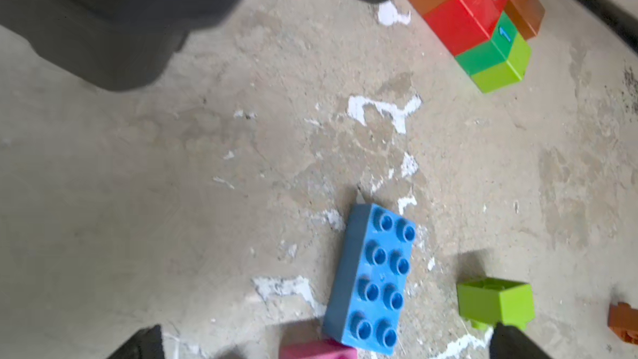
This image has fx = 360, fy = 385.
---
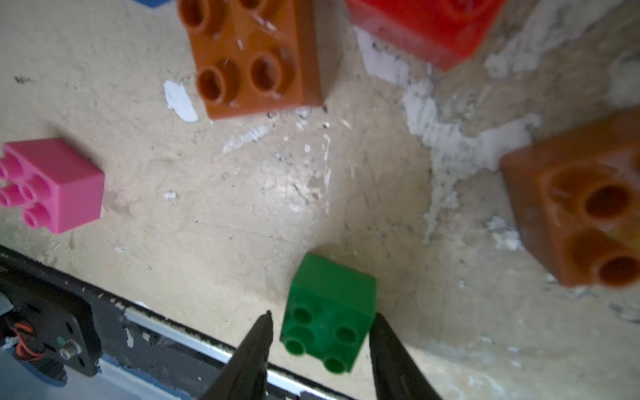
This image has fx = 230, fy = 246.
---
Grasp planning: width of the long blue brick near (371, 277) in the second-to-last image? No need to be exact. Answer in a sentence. Measured across, the long blue brick near (371, 277) in the second-to-last image comes to 37 mm.
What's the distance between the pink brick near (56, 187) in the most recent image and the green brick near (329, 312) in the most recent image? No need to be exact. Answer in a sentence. A string stretched from the pink brick near (56, 187) in the most recent image to the green brick near (329, 312) in the most recent image would measure 131 mm.
